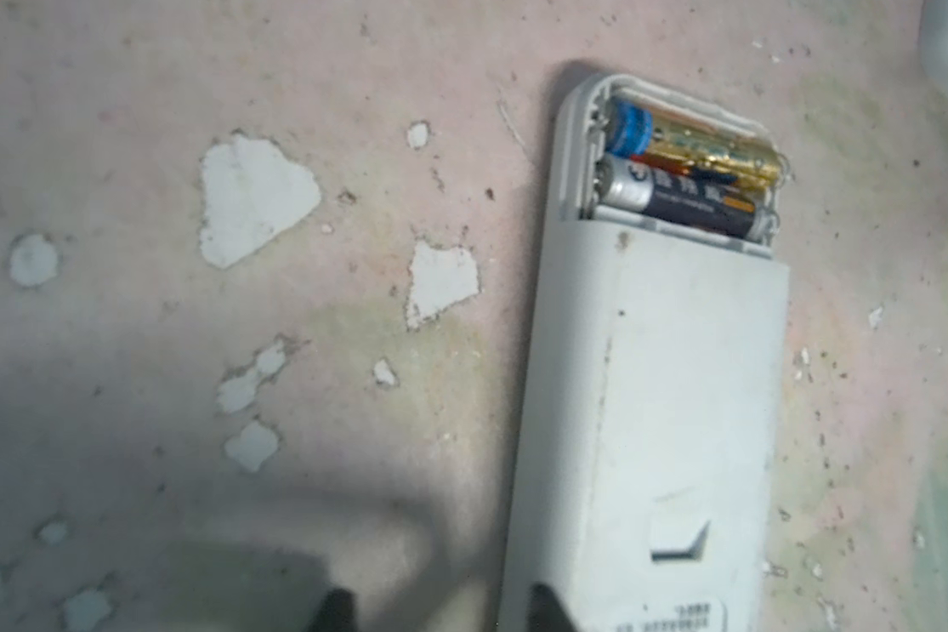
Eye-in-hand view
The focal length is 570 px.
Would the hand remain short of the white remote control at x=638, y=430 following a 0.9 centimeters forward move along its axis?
yes
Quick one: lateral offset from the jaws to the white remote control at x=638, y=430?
1.5 inches right
